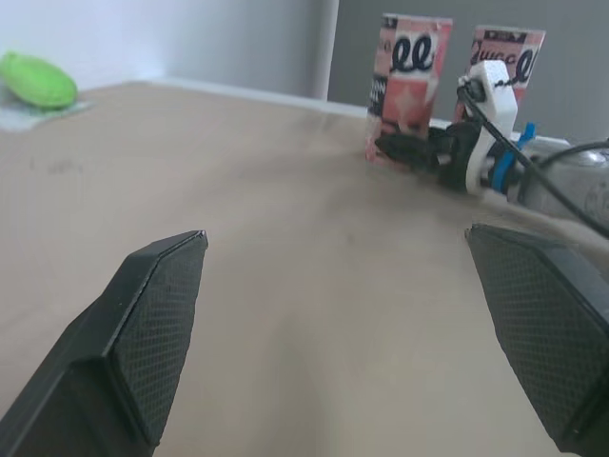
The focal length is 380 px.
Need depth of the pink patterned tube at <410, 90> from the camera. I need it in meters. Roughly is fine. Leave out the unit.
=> 0.40
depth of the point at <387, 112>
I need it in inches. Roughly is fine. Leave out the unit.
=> 16
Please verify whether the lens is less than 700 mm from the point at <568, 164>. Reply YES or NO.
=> YES
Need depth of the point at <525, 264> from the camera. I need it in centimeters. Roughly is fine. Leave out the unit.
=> 8
